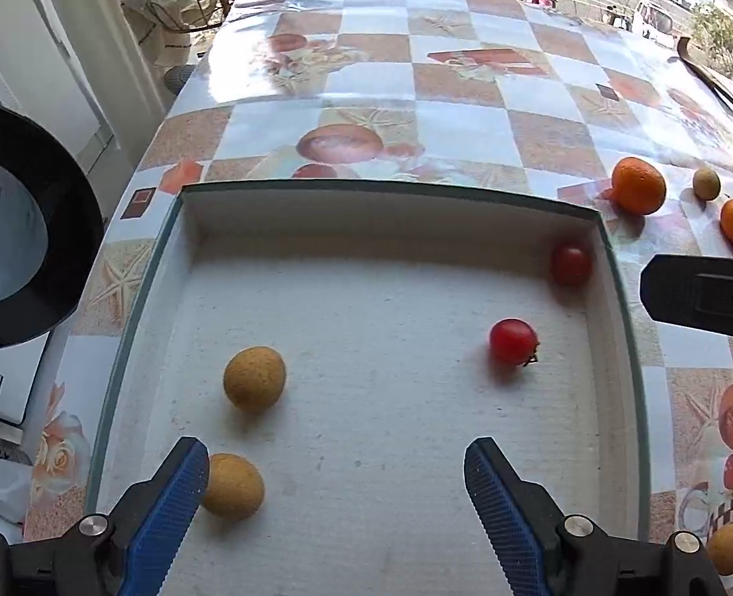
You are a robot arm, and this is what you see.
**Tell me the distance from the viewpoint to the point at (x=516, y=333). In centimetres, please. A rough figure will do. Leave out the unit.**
16

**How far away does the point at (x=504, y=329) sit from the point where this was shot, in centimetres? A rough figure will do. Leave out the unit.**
16

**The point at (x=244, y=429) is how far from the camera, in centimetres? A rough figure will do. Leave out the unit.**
16

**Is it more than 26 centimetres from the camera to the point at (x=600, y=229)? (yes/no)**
no

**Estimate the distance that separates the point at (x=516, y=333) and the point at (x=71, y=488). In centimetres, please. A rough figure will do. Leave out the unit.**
22

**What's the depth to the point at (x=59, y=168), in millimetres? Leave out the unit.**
358

